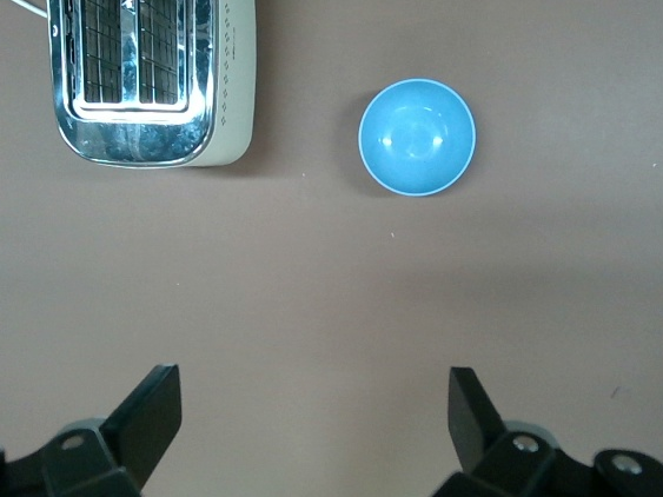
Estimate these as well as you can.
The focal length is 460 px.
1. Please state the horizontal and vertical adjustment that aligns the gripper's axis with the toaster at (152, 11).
Left by 17.2 centimetres and up by 23.9 centimetres
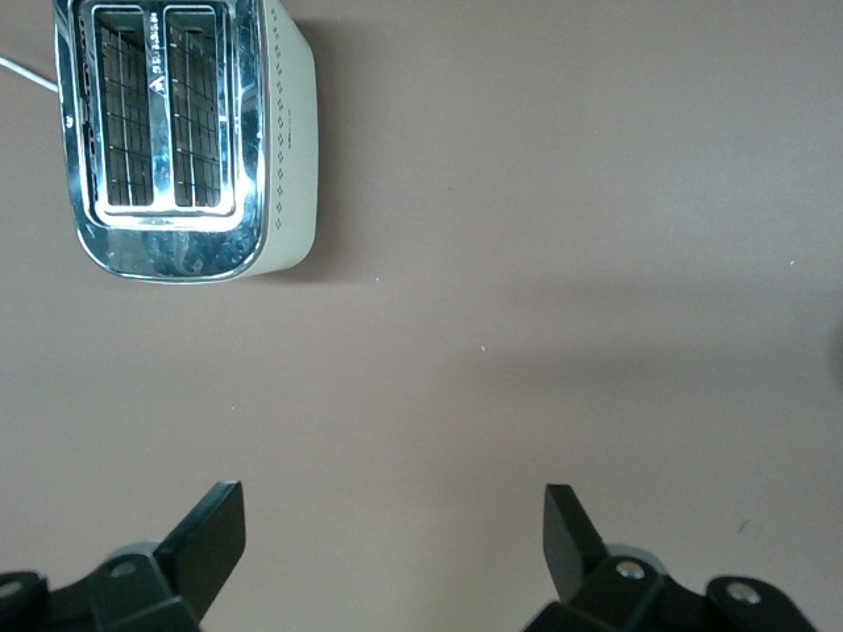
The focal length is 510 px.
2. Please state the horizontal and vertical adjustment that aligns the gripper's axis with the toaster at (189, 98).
Left by 17.7 centimetres and up by 21.7 centimetres
